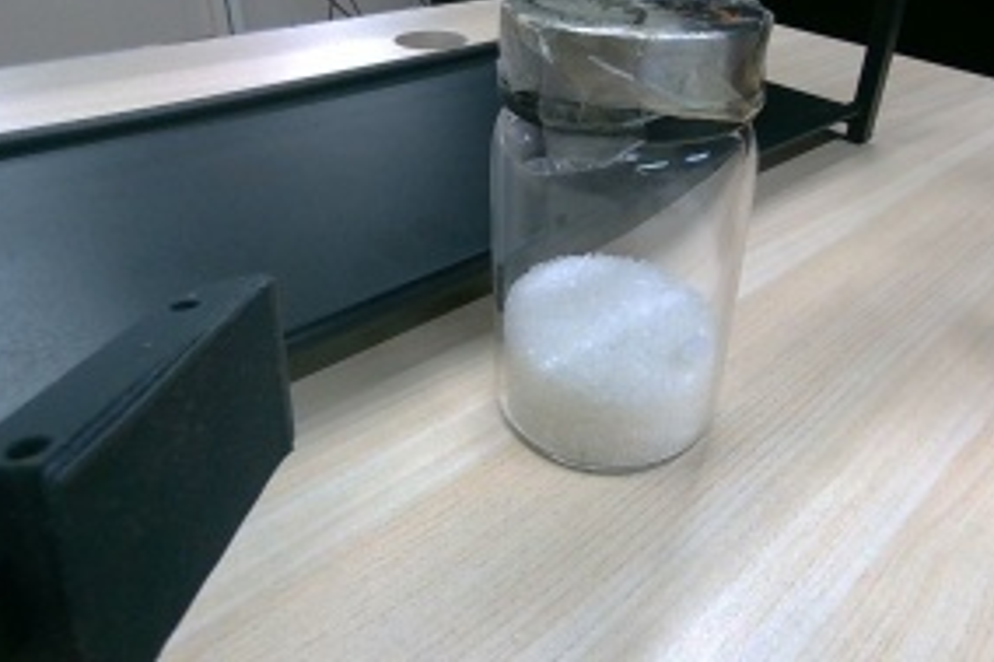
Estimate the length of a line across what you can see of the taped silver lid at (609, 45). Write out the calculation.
Real size ≈ 5.1 cm
Edge pixels: (502, 45), (764, 45)
Size in pixels = 764 - 502 = 262 px
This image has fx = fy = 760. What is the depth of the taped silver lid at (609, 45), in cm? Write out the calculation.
Depth = focal length · real size / size in pixels = 760 · 5.1 / 262 = 14.8 cm
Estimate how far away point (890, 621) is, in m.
0.151
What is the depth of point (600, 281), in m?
0.159
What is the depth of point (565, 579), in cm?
15.7
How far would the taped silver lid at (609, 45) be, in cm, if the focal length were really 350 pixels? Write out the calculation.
Depth = focal length · real size / size in pixels = 350 · 5.1 / 262 = 6.8 cm
